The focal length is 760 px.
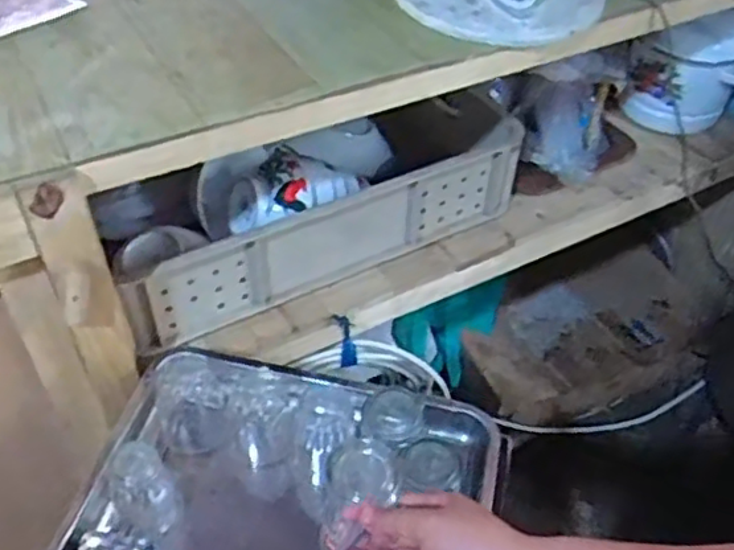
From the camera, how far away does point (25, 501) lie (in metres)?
0.929

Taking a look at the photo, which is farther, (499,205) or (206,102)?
(499,205)

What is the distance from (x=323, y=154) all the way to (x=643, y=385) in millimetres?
858

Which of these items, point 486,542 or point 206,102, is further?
point 206,102

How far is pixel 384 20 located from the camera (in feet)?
2.902

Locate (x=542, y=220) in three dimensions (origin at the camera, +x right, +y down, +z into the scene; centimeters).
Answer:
(25.7, -8.0, 111.0)

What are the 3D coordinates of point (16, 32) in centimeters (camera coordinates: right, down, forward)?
(-38.1, -26.4, 83.1)

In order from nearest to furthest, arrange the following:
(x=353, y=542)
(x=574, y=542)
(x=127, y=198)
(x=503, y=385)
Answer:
(x=574, y=542), (x=353, y=542), (x=127, y=198), (x=503, y=385)

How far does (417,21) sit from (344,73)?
12.7 cm

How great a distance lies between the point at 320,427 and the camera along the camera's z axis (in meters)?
0.736

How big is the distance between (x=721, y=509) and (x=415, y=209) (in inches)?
41.33

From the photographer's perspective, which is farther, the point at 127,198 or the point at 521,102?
the point at 521,102

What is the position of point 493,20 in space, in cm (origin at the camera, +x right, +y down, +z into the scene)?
(14.2, -28.5, 85.1)

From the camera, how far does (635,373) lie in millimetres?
1577

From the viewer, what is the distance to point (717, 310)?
64.43 inches

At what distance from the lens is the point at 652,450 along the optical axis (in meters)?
1.587

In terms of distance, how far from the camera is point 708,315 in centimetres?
163.6

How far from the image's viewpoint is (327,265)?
101.2cm

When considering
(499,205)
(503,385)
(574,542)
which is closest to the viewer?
(574,542)

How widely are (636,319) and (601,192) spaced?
57.7 cm

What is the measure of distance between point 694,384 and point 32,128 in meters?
1.360

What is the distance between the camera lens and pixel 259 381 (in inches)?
30.76

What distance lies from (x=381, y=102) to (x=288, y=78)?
0.102 metres
